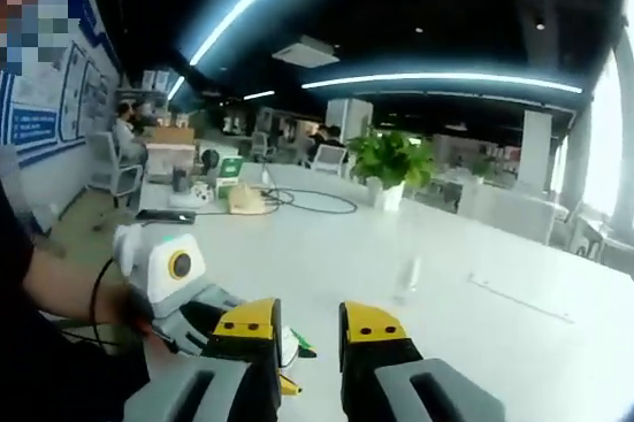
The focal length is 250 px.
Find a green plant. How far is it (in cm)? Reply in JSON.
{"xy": [391, 158], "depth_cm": 85.0}
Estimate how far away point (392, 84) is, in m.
4.38
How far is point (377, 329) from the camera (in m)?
0.08
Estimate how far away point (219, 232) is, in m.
0.54
